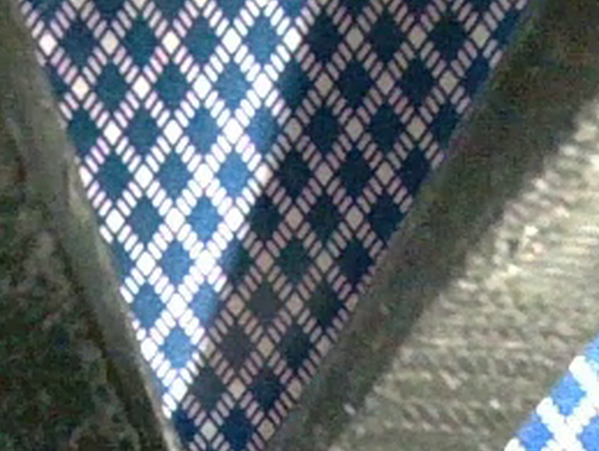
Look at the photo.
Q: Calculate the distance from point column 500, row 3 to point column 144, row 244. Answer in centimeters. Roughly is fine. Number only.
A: 3
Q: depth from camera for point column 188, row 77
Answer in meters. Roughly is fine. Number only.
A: 0.06
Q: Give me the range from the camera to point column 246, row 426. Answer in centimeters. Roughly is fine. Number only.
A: 6
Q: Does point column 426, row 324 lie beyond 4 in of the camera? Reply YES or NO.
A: NO
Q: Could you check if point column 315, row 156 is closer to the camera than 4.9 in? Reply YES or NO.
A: YES
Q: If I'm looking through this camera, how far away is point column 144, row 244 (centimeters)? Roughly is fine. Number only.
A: 6
